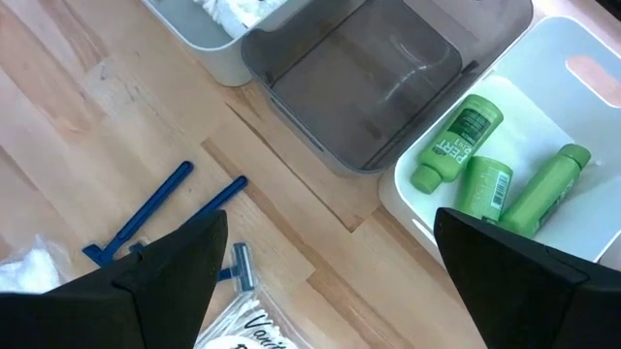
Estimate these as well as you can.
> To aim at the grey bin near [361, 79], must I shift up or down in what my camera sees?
Up
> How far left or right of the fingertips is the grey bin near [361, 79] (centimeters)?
4.0 cm to the right
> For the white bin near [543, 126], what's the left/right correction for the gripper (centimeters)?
21.3 cm to the right
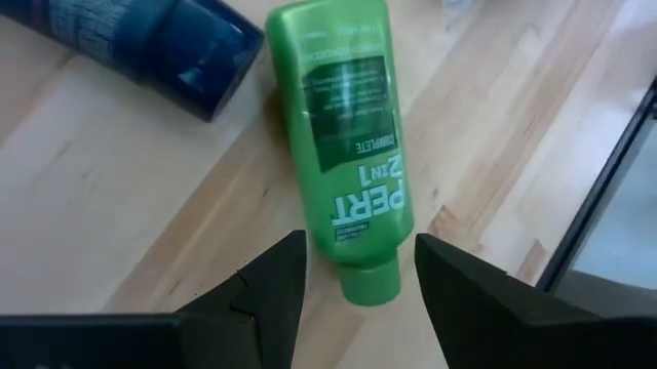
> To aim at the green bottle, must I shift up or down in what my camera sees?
Up
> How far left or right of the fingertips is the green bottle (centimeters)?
0.6 cm to the left
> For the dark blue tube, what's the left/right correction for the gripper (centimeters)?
5.2 cm to the left
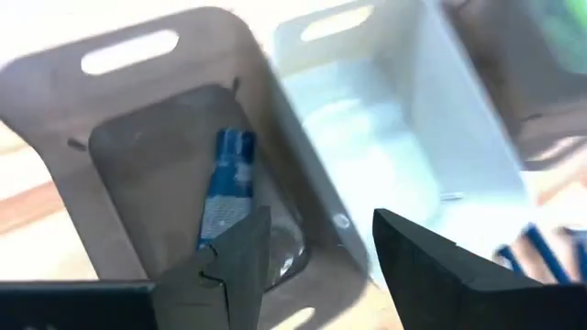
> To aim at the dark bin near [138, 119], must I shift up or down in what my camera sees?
Up
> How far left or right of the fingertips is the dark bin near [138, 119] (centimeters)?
13.6 cm to the left
